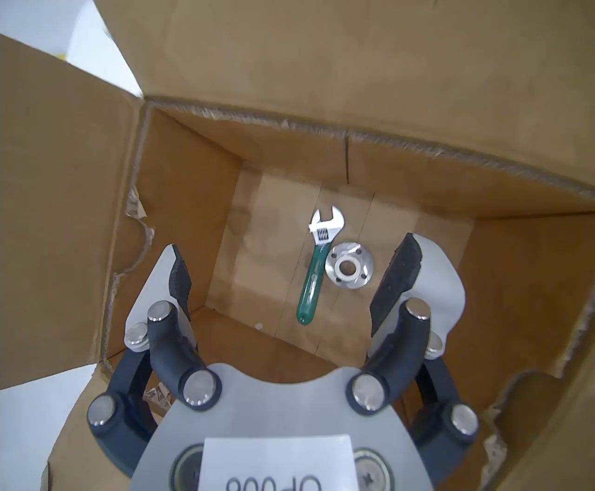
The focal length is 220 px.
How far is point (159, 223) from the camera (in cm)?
20.4
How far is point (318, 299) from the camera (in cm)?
28.5
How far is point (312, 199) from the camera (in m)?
0.278
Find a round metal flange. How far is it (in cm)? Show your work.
Position in the image: (347, 265)
Endpoints: (325, 265), (373, 265)
Apparent size = 373 − 325 = 48 px
Physical size ≈ 5.6 cm
Depth = focal length × physical size / apparent size = 220 × 5.6 / 48 = 25.7 cm
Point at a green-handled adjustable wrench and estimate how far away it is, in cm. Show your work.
Position in the image: (323, 230)
Endpoints: (296, 314), (332, 206)
Apparent size = √((332 − 296)² + (314 − 206)²) = 114 px
Physical size ≈ 14.4 cm
Depth = focal length × physical size / apparent size = 220 × 14.4 / 114 = 27.8 cm
